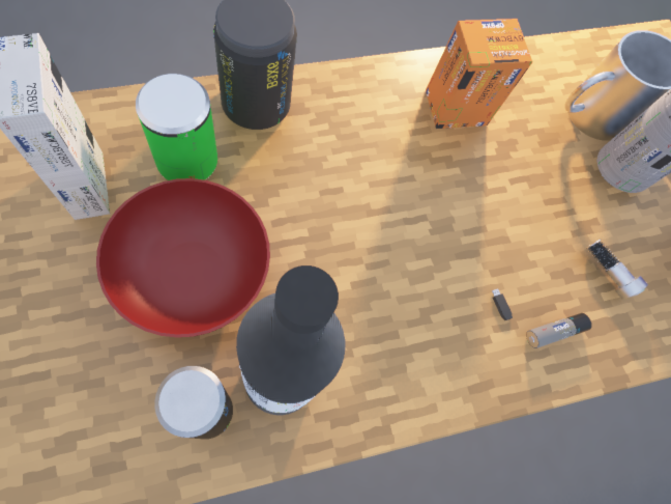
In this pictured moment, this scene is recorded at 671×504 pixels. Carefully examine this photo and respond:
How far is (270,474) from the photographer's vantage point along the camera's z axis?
0.465 meters

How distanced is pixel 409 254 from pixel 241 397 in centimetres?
25.3

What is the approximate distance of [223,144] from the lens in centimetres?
59.6

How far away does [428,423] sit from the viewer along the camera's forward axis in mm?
508

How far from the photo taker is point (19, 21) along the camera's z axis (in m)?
1.588

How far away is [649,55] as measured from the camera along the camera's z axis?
65.1cm

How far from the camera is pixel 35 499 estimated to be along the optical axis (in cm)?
42.5

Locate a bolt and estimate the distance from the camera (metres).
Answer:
[617,272], 0.585 metres

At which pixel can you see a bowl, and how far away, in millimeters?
[182,257], 530 millimeters

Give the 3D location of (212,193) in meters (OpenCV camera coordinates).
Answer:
(-0.135, -0.064, 0.523)

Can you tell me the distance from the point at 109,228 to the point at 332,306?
0.345 metres

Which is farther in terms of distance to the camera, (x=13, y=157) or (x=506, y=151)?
(x=506, y=151)

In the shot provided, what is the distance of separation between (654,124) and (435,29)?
4.731 ft

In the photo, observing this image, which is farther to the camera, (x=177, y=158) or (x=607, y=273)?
(x=607, y=273)

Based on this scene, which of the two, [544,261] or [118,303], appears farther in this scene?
[544,261]

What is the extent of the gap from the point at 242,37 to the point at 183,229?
0.212m

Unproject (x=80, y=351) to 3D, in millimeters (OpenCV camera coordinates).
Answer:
(-265, 103, 480)

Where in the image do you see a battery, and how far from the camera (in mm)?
(558,330), 547 mm

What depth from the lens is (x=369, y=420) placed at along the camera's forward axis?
499 mm

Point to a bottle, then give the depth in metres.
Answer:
[291, 341], 0.256 metres

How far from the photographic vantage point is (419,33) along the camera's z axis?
182.4 centimetres
